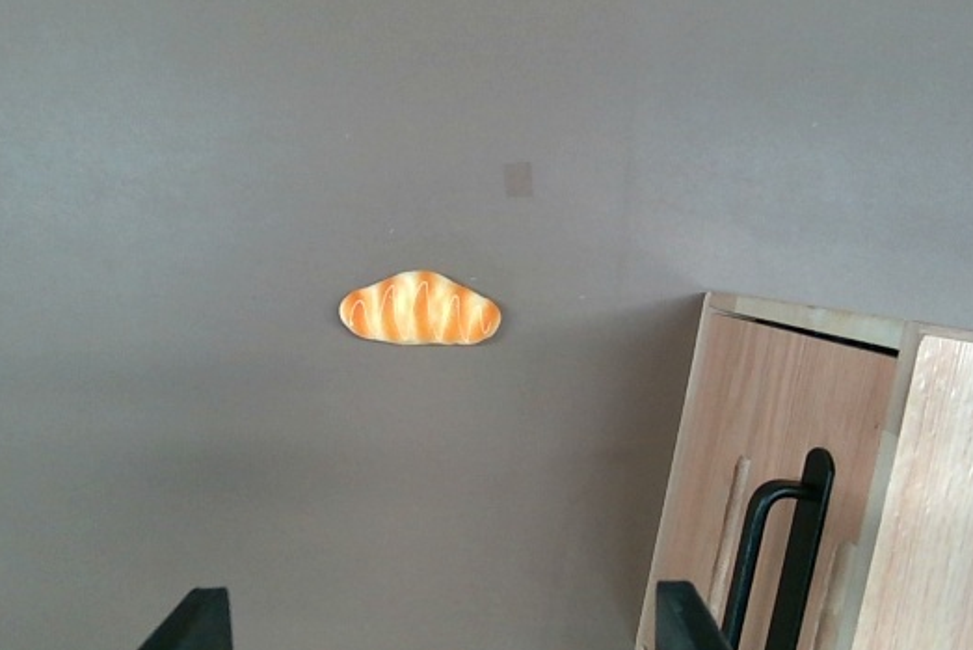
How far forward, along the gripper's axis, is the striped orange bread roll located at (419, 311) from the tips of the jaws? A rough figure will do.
44 centimetres forward.

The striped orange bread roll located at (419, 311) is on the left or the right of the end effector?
I'm going with left.

